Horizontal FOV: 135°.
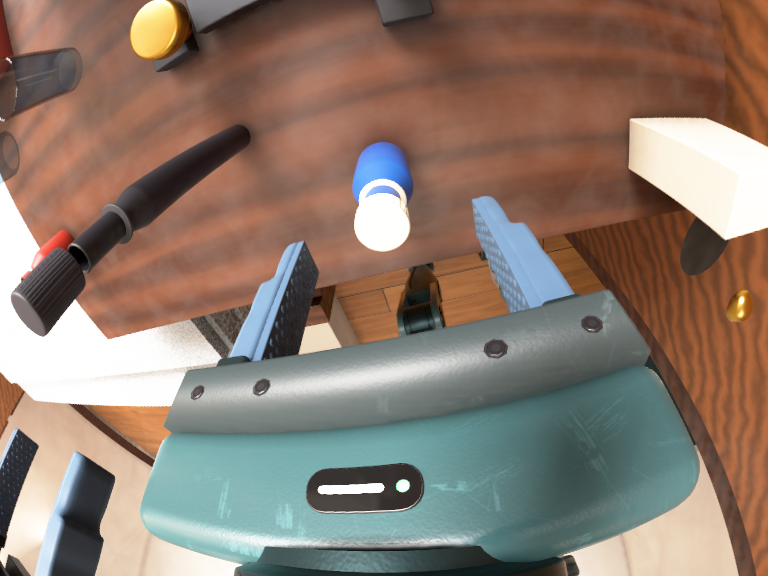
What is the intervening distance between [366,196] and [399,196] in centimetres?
1.9

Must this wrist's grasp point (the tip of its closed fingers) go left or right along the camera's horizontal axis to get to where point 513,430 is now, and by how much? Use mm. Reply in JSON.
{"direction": "right", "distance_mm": 17}

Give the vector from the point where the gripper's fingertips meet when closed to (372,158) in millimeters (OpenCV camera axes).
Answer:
(-11, -59, 45)

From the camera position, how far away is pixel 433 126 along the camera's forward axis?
0.735 ft

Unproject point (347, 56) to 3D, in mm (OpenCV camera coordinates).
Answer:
(-26, -165, 190)

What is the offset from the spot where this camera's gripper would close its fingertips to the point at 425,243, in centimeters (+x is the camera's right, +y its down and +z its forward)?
(3.4, -1.6, 13.9)

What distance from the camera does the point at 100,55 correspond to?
0.512ft

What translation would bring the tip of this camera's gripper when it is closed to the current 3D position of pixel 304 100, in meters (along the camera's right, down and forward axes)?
(-0.063, -0.116, 0.059)

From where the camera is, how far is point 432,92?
8.16 inches

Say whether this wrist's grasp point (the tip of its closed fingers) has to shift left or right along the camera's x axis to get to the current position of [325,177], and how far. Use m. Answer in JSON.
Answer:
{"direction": "left", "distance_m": 0.051}

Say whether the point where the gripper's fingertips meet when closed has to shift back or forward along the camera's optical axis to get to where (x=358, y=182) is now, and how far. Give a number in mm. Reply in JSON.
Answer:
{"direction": "forward", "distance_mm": 43}

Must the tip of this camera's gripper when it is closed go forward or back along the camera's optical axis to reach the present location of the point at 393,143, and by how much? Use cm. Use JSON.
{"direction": "forward", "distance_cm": 8.2}

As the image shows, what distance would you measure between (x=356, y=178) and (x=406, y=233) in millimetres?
61

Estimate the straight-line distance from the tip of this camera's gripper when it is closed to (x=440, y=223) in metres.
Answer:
0.138

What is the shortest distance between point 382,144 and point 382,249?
102 millimetres

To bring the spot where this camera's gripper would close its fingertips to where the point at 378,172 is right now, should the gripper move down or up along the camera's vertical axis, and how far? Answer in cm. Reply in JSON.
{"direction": "up", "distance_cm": 4.5}

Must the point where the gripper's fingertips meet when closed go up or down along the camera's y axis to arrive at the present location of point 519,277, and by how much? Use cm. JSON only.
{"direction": "down", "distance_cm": 2.1}

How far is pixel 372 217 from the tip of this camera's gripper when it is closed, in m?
0.015

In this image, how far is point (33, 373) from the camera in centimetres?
69.4

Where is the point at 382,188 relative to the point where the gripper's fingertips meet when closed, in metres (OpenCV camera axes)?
(-0.004, -0.031, 0.023)
